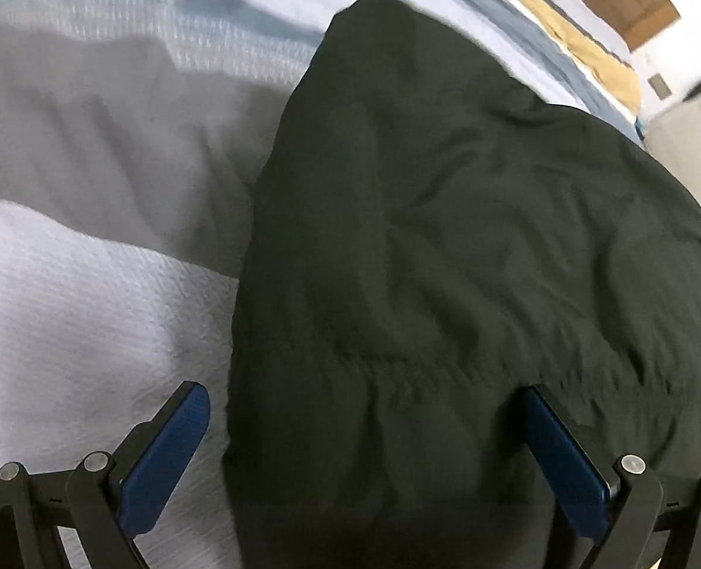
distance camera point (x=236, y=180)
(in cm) Looks like 20.1 cm.
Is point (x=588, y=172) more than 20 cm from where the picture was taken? no
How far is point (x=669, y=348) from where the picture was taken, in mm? About 134 mm from the camera.
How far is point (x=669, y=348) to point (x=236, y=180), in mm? I get 263 mm.
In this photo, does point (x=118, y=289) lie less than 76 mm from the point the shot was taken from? no
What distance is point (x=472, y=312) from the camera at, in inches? Its depth is about 4.1 in.
